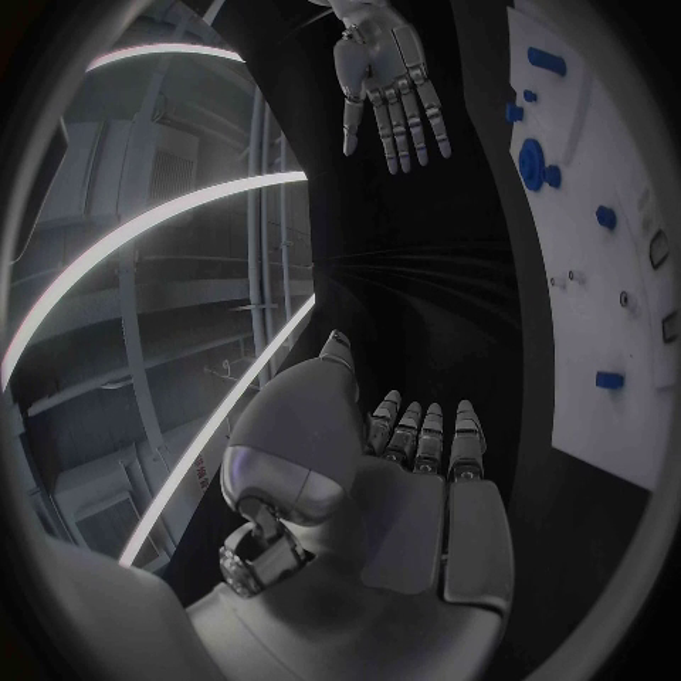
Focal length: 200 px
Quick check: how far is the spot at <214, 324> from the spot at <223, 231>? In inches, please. 33.8 inches
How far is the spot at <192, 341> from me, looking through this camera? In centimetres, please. 170.4 centimetres
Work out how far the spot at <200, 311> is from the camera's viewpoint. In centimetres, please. 175.2 centimetres
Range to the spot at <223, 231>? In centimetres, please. 185.8 centimetres
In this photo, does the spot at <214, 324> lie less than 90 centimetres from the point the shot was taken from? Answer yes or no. No
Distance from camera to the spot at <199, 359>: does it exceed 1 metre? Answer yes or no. Yes
